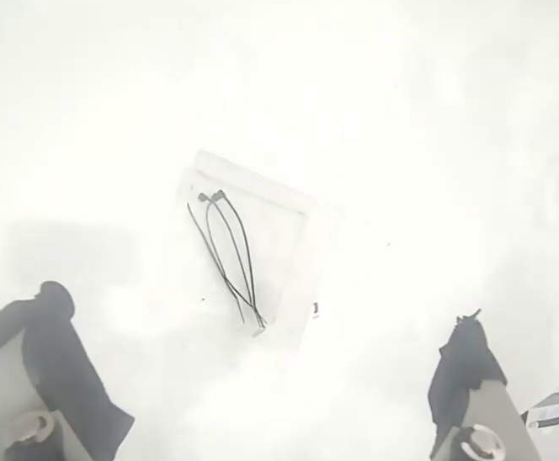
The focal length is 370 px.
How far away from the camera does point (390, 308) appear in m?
0.299

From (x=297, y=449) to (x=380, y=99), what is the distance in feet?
0.882

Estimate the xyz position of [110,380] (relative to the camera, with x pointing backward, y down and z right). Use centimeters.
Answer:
(-22.1, 9.7, -10.8)

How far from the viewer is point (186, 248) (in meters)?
0.241

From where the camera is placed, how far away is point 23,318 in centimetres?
9.5

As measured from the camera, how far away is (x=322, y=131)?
277 millimetres

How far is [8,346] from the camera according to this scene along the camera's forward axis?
8.7 centimetres

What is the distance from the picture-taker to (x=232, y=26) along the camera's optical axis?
255 millimetres

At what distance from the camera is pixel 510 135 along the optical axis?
34.0 cm

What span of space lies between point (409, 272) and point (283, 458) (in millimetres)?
180

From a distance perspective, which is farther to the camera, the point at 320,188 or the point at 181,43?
the point at 320,188

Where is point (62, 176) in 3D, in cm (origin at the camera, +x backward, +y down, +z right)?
(-21.8, -2.7, -12.2)

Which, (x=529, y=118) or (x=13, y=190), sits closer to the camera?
(x=13, y=190)

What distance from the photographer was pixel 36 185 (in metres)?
0.213

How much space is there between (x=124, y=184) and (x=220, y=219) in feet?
0.198

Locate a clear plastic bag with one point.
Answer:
(257, 175)

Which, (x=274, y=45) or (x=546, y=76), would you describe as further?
(x=546, y=76)

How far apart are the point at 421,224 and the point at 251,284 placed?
148mm

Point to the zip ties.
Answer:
[231,258]
